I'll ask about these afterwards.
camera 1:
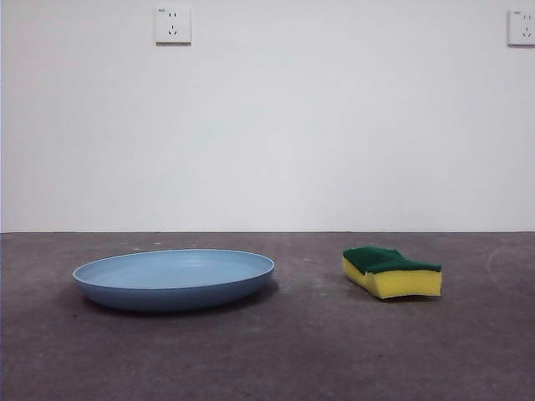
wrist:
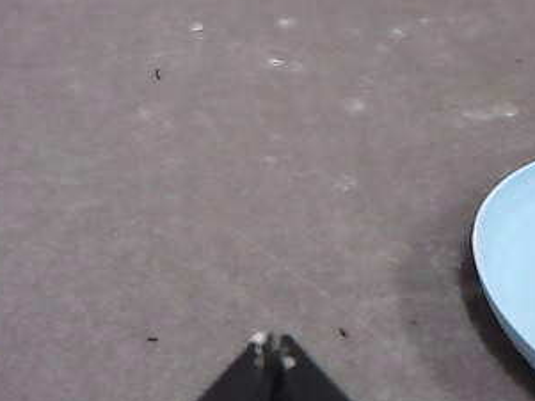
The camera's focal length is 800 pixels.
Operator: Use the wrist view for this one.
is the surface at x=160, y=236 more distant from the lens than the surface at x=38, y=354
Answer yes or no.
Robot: Yes
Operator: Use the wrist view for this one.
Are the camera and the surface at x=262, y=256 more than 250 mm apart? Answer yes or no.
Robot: Yes
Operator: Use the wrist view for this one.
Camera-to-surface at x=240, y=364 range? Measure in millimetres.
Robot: Approx. 119 mm
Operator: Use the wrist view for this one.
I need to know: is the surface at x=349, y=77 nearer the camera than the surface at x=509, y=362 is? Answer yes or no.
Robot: No
